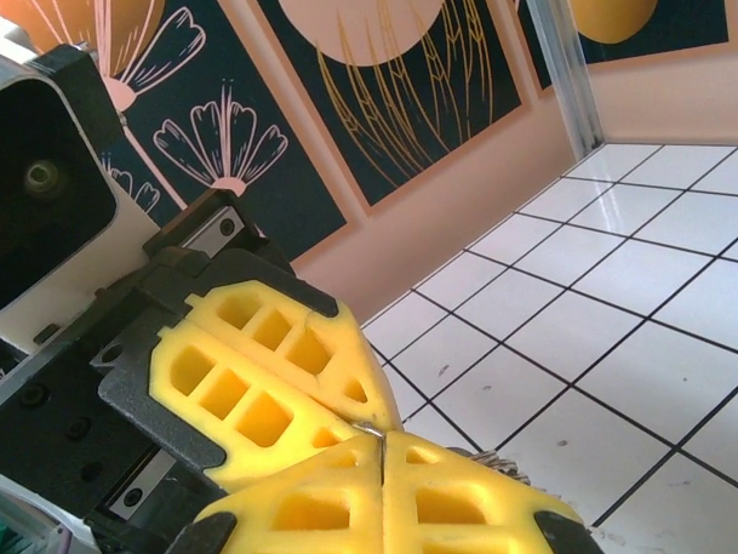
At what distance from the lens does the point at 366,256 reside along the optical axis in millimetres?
735

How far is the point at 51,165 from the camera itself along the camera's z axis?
0.10 metres

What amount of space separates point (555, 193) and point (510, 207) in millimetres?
77

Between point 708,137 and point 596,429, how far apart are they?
0.52m

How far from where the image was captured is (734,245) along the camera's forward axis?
463 mm

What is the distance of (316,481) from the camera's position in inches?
2.82

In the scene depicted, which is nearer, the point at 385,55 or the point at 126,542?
the point at 126,542

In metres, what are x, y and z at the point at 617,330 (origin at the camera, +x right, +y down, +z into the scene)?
(0.236, 0.051, 0.450)

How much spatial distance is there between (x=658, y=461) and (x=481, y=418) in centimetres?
14.9

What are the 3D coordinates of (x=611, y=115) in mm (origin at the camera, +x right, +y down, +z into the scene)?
(400, -266, 787)

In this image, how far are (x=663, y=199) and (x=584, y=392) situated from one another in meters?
0.31

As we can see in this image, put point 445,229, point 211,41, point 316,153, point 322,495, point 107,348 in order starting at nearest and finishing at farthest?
point 322,495, point 107,348, point 211,41, point 316,153, point 445,229

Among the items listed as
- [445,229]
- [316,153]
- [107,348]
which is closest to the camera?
[107,348]

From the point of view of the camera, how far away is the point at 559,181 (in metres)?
0.74

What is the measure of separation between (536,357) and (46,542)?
2.163 feet

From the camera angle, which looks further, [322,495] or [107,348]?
[107,348]

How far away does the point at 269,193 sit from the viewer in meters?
0.66

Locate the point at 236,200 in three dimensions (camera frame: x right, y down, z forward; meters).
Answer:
(-0.046, -0.026, 0.166)

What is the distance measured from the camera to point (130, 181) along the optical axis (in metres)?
0.59

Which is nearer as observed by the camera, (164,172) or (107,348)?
(107,348)

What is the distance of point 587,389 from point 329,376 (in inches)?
14.62

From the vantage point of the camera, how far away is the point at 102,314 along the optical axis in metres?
0.13

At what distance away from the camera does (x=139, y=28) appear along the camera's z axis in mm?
552
